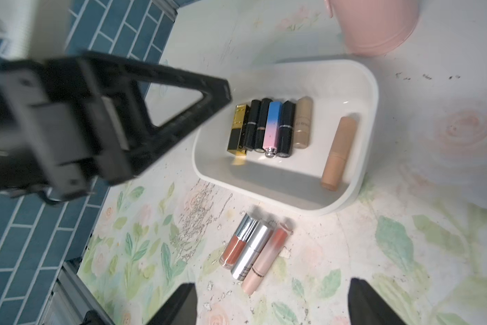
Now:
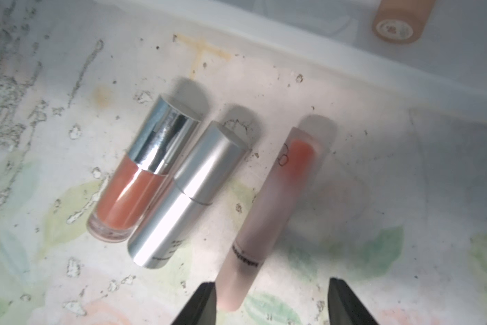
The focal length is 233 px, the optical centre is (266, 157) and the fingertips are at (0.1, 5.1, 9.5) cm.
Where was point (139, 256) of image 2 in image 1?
[235, 274]
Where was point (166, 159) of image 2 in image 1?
[247, 235]
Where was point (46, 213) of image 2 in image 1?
[205, 260]
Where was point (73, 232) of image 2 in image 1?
[212, 268]
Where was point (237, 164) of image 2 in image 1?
[271, 236]
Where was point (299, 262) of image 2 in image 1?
[296, 286]
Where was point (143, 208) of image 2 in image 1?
[238, 255]
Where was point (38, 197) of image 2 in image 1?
[203, 253]
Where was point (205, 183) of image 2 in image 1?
[259, 243]
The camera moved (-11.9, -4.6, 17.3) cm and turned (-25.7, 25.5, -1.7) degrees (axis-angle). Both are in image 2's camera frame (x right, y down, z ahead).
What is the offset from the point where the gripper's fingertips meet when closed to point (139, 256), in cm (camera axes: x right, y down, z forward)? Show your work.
In image 1: (235, 274)
Lens distortion: small, but non-square pixels can throw off triangulation
Estimated depth: about 11.6 cm
Right of the camera: about -6.3 cm
Down from the camera: about 4.6 cm
Offset = (right, down, depth) - fingertips = (-6.3, 4.6, 11.6) - (0.1, 5.1, 9.5) = (-6.4, -0.5, 2.1) cm
Between the fingers? no
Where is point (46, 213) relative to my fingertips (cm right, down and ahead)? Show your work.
In image 1: (205, 260)
Lens distortion: small, but non-square pixels can throw off triangulation
Estimated depth: about 14.6 cm
Right of the camera: about -13.8 cm
Down from the camera: about 3.3 cm
Offset = (right, down, depth) - fingertips = (-13.8, 3.3, 14.6) - (0.1, 5.1, 9.5) = (-13.9, -1.8, 5.1) cm
Between the fingers? no
